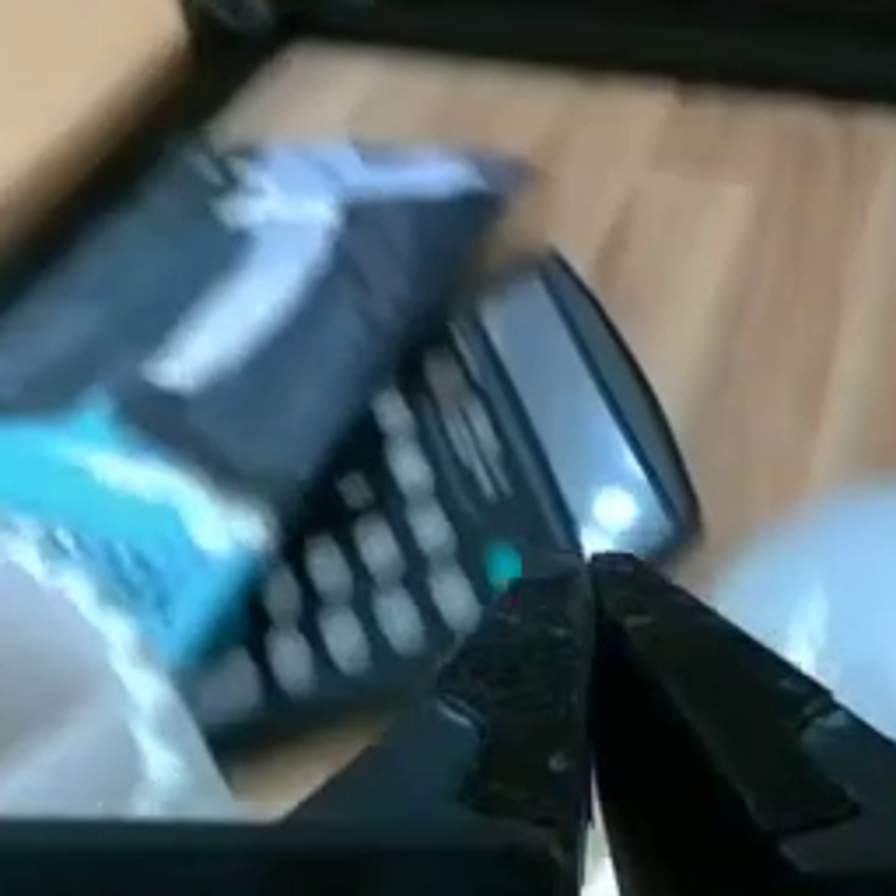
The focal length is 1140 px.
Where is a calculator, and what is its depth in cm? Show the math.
Location: (512, 467)
Edge pixels: (256, 592), (645, 384)
Size in the image = √((645 - 256)² + (592 - 384)²) = 441 px
Real size ≈ 11.0 cm
Distance = focal length · real size / size in the image = 1140 · 11.0 / 441 = 28.4 cm
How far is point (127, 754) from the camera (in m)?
0.155
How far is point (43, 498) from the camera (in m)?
0.303
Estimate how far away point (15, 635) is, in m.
0.172
